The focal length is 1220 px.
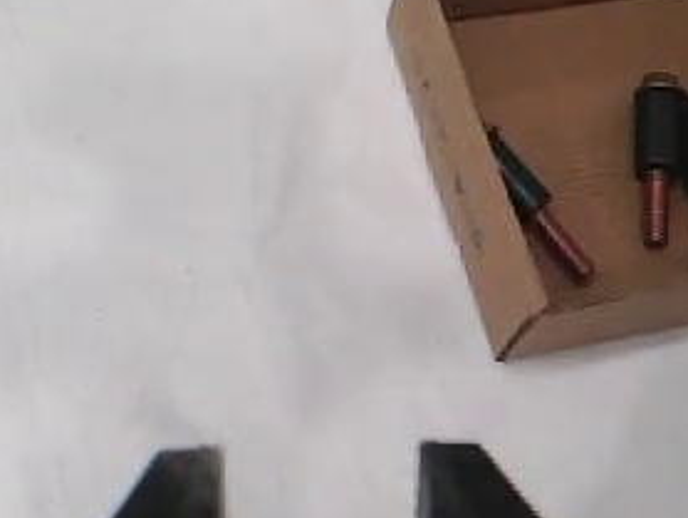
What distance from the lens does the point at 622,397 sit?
44.5 centimetres

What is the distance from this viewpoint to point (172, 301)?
1.422 ft

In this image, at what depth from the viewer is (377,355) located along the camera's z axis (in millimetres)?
437

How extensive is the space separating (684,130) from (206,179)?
0.191 m

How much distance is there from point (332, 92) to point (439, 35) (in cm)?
5.2

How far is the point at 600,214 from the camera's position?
475 mm

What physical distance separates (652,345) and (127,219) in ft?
0.649

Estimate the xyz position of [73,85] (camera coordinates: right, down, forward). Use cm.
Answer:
(-10.4, -6.6, 46.3)

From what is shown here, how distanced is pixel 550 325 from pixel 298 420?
93 millimetres

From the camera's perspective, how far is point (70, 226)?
438 mm

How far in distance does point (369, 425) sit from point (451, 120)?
11.5cm

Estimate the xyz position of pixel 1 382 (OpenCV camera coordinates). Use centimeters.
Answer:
(-11.5, 4.2, 41.2)

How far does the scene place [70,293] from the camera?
0.428m

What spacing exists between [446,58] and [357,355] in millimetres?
113

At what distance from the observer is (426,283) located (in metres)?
0.452

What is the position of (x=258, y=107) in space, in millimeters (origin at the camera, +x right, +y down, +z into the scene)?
(-33, -59, 471)

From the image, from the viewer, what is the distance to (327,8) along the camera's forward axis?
1.624ft

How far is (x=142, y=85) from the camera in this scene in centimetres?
46.7
